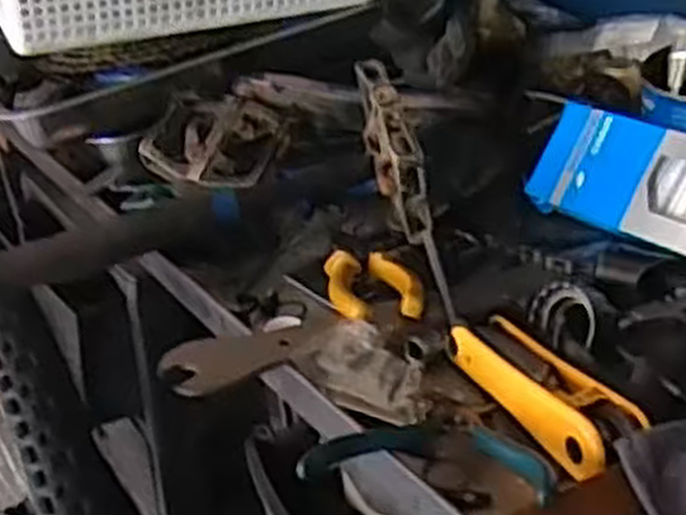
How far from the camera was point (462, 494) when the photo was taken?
1.493ft

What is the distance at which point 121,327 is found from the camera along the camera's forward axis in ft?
2.94

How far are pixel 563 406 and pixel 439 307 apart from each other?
11.6 cm

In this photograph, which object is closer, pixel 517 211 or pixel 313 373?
pixel 313 373

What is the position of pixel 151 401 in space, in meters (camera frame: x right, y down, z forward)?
(-0.177, 0.133, 0.921)

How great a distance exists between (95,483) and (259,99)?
37.2 cm

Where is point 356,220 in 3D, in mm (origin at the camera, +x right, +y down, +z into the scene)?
(10, -26, 695)

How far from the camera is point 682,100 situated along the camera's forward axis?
61.4 cm

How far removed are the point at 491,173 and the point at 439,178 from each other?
59mm

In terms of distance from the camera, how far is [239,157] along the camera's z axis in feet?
2.44

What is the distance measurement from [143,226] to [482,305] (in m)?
0.23

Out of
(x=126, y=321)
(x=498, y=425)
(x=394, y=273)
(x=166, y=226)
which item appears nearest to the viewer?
(x=498, y=425)

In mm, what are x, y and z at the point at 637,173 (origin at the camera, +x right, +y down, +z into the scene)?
(175, -51, 607)

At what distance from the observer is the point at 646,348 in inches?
20.32

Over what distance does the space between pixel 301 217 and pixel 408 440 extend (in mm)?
268

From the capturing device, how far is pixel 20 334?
915 mm

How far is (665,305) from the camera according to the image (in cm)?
54.9

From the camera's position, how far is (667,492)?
0.40 m

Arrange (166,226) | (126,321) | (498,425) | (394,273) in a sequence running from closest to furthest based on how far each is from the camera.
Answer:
(498,425)
(394,273)
(166,226)
(126,321)

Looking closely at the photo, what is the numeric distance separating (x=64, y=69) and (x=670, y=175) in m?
0.54

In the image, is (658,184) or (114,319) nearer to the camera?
(658,184)

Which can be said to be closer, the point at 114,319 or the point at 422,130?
the point at 422,130

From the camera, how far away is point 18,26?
2.373 ft
